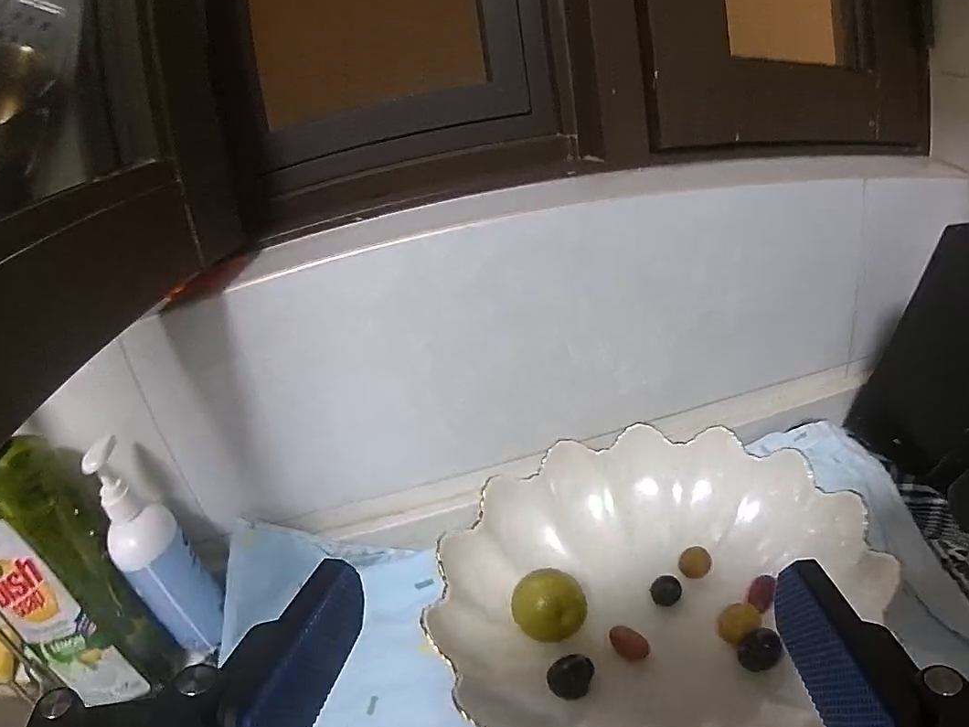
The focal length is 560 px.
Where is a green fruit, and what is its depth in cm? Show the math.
Location: (547, 604)
Opposite edges: (524, 631), (575, 579)
Span in pixels = sqrt((575 - 524)^2 + (631 - 579)^2) = 73 px
Actual span: about 4.5 cm
Depth = focal length * actual span / span in pixels = 560 * 4.5 / 73 = 34.5 cm
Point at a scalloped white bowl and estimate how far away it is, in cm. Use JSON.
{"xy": [684, 720], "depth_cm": 28.6}
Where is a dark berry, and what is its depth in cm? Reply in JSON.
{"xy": [567, 678], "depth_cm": 30.0}
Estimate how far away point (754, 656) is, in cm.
29.6
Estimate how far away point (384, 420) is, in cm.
38.4
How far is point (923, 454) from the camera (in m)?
0.404
